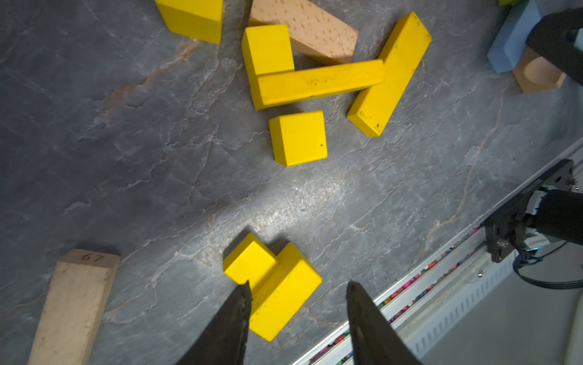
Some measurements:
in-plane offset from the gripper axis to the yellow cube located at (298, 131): Right 0.003 m and up 0.055 m.
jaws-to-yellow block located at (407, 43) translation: Right 0.093 m, up 0.105 m and forward 0.133 m.
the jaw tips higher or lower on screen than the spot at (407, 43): Lower.
